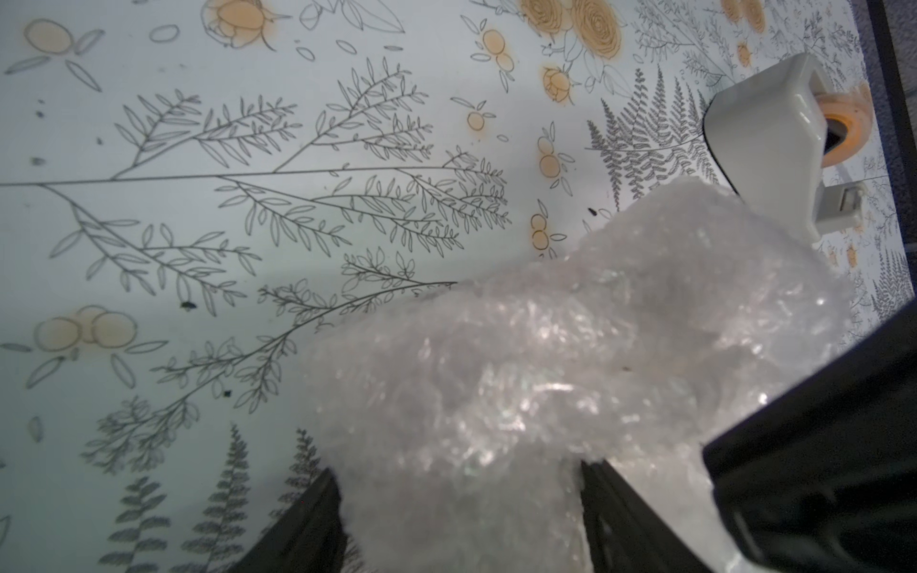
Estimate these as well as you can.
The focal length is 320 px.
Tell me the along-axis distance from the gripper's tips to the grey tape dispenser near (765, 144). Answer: Around 16.0 centimeters.
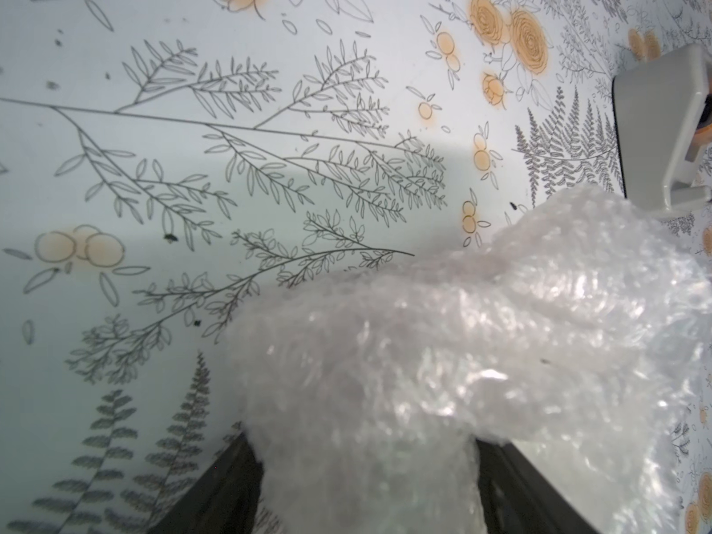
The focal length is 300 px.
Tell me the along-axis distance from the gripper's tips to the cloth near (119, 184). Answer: Around 2.7 centimeters.
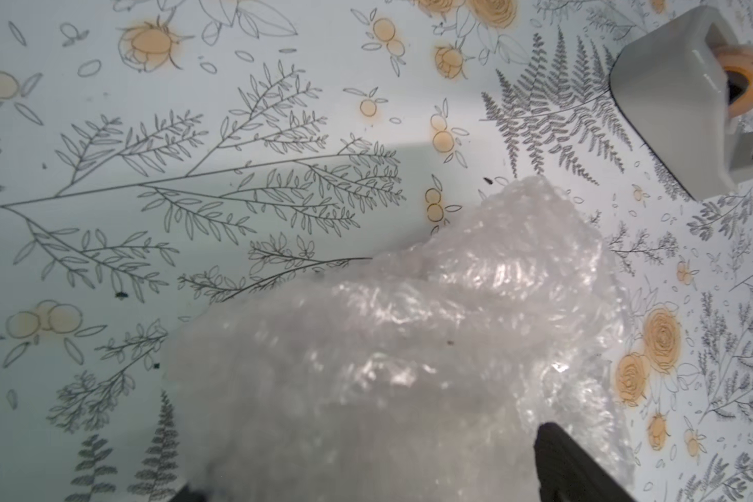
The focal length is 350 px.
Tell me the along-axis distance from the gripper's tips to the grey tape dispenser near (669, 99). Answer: Around 17.3 centimeters.
